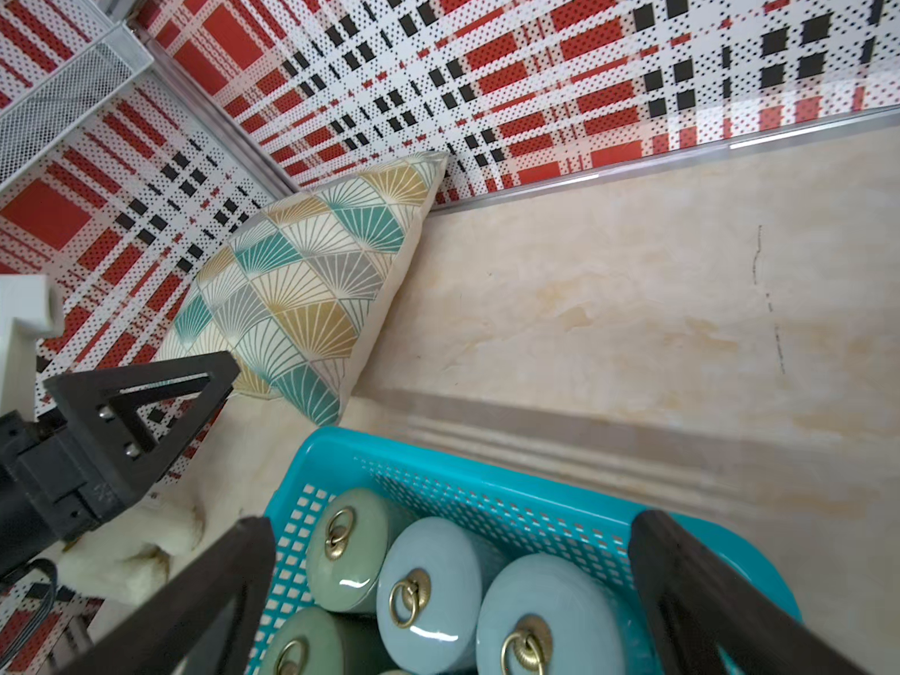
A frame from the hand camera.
quick one: does the turquoise basket near 537,515 move right or left to get to the fan-patterned pillow near 289,298?
Left.
Is the fan-patterned pillow near 289,298 supposed to come closer to the camera or go farther from the camera to get to the green canister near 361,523?
Closer.
Relative position in the image: is the green canister right or left of the turquoise basket near 537,515?
Left.
